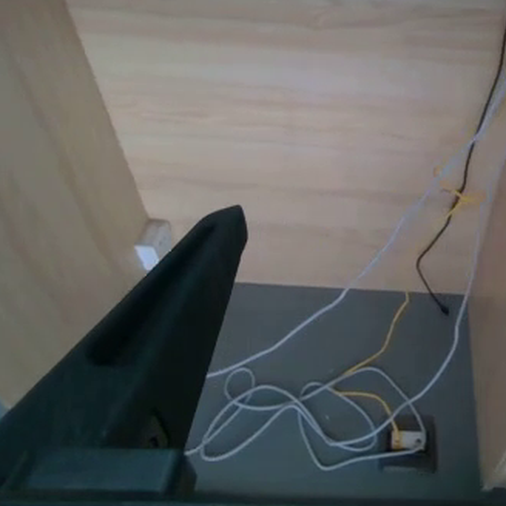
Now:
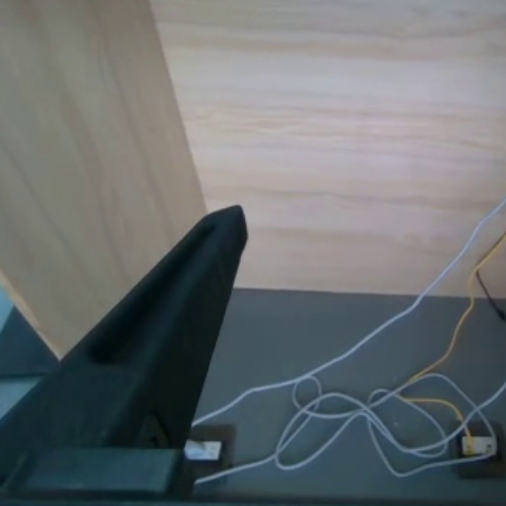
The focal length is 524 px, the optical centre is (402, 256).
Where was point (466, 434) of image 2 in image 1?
[394, 428]
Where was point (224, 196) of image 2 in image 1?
[155, 187]
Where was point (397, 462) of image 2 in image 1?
[323, 455]
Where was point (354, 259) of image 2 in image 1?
[293, 252]
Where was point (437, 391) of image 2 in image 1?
[370, 384]
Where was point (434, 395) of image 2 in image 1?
[365, 389]
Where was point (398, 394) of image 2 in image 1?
[331, 387]
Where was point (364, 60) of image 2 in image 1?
[282, 50]
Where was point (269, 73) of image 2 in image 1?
[187, 61]
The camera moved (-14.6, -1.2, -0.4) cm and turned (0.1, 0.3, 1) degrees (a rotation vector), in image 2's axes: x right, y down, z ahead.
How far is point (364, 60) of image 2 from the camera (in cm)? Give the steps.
In image 1: (282, 50)
Lens distortion: small
Corrected for the turn = (282, 50) rotated by (-0.1, -0.3, -1) degrees = (276, 53)
Disparity in x = 276 - 364 = -88 px
Pixels from centre = 276 - 402 = -126 px
Depth = (focal length · move right - pixels from centre · move ahead) / disparity = (524 · (-14.6) - (-126) · (-0.4)) / (-88) = (-7650.4 - 50.4) / (-88) = -7700.8 / (-88) = 87.5 cm
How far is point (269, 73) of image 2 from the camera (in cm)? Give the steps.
In image 1: (187, 61)
Lens distortion: small
Corrected for the turn = (187, 61) rotated by (-0.1, -0.3, -1) degrees = (181, 65)
Disparity in x = 181 - 269 = -88 px
Pixels from centre = 181 - 402 = -221 px
Depth = (focal length · move right - pixels from centre · move ahead) / disparity = (524 · (-14.6) - (-221) · (-0.4)) / (-88) = (-7650.4 - 88.4) / (-88) = -7738.8 / (-88) = 87.9 cm
